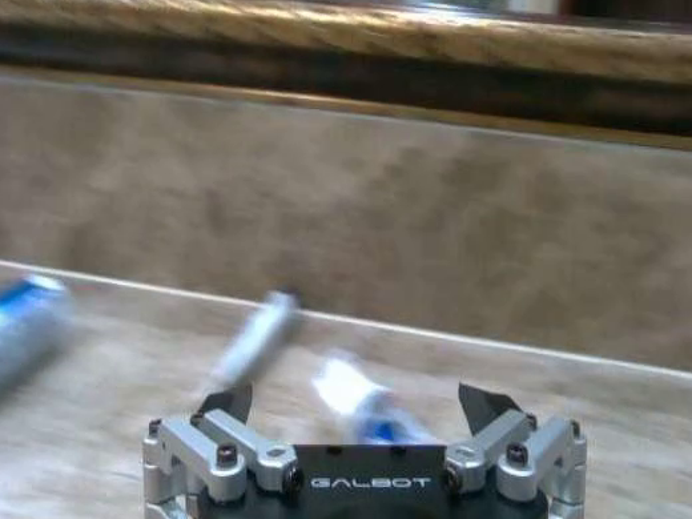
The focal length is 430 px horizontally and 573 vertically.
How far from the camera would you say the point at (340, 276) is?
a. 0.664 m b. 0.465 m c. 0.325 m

c

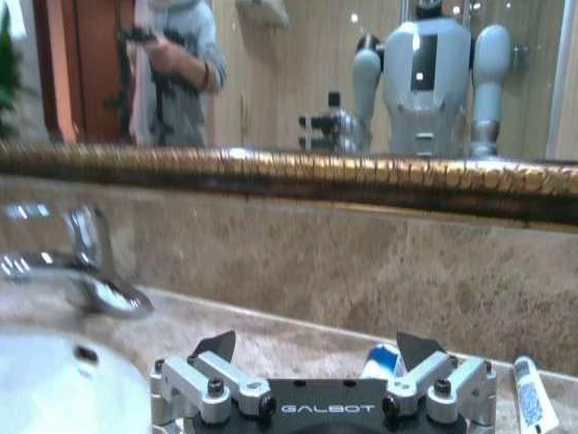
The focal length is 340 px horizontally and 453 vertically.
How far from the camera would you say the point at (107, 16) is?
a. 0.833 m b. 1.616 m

b

